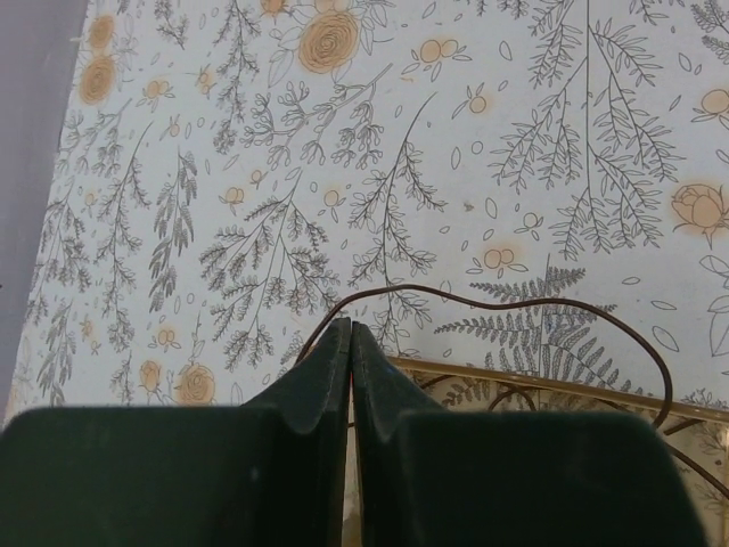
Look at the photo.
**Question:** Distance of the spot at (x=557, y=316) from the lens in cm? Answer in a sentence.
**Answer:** It's about 19.7 cm away.

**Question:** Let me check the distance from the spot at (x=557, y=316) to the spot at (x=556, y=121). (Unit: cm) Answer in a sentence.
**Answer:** My estimate is 9.1 cm.

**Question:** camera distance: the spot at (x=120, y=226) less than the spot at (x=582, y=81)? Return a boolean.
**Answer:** False

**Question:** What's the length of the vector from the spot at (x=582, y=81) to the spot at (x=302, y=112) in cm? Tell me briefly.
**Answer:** About 14.9 cm, straight-line.

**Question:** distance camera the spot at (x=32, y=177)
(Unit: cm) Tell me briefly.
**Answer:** Approximately 35.6 cm.

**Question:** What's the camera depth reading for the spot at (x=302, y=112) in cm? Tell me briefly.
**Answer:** 26.4 cm or so.

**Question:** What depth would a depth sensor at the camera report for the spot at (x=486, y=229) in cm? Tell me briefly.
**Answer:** Looks like 21.3 cm.

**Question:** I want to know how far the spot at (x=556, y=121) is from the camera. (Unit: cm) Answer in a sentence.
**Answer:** The depth is 20.7 cm.

